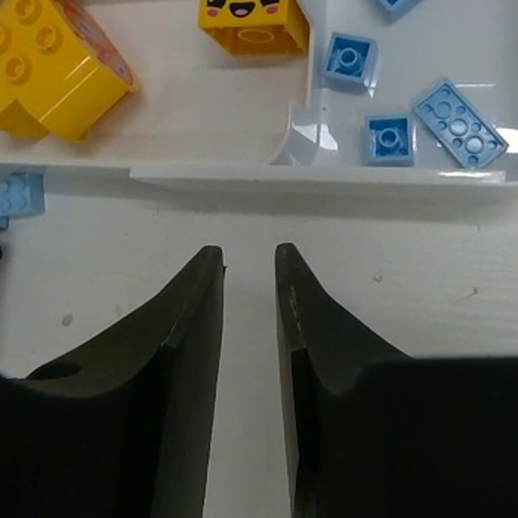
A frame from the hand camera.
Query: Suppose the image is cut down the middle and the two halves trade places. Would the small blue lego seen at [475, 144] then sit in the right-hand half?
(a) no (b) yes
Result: a
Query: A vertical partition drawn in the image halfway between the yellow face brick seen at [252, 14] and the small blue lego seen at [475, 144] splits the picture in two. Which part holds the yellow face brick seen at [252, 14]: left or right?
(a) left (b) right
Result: a
